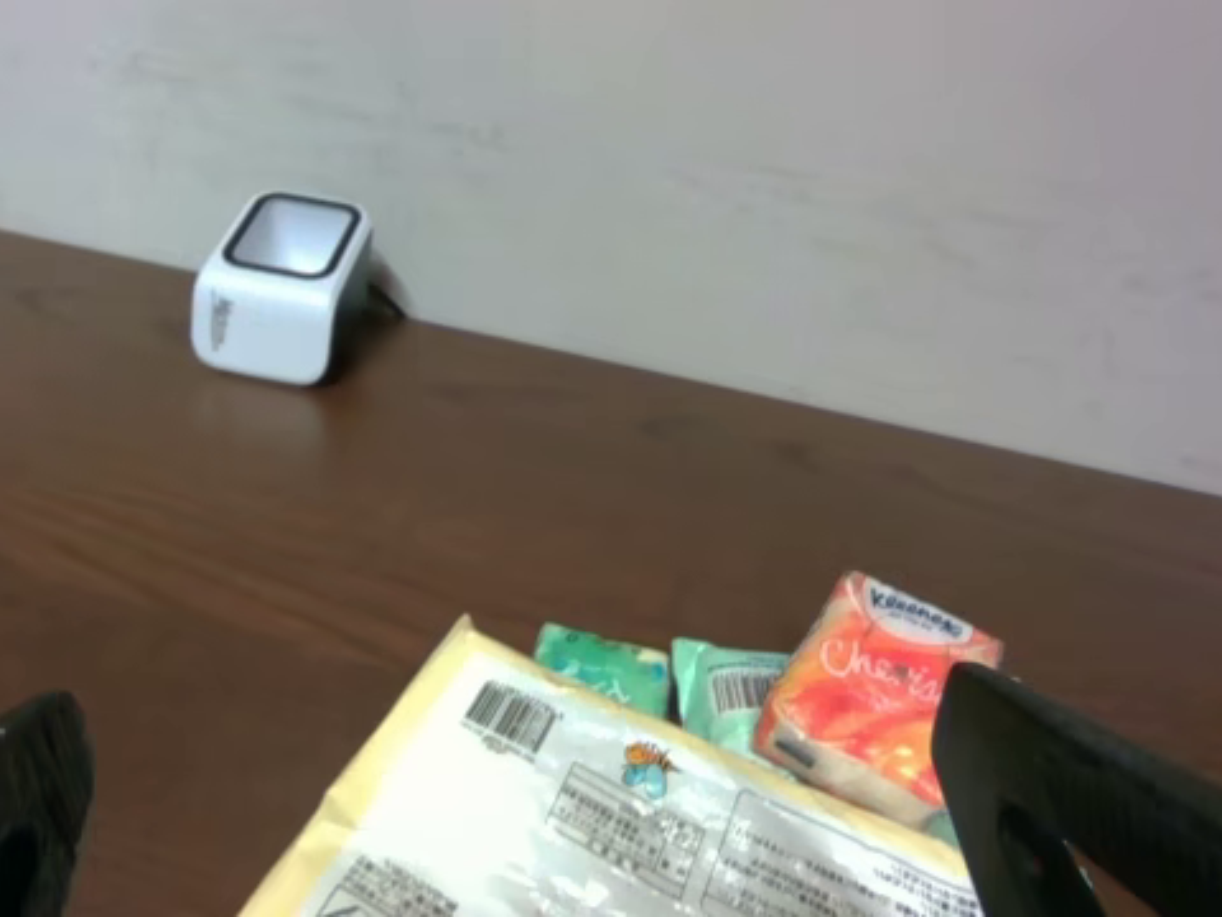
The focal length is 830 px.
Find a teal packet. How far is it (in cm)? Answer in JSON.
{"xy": [614, 666], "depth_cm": 30.0}
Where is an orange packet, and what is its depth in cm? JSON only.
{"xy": [846, 722], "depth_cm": 24.2}
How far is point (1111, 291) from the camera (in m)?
0.52
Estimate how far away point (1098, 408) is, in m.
0.56
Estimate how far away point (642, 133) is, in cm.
53.8
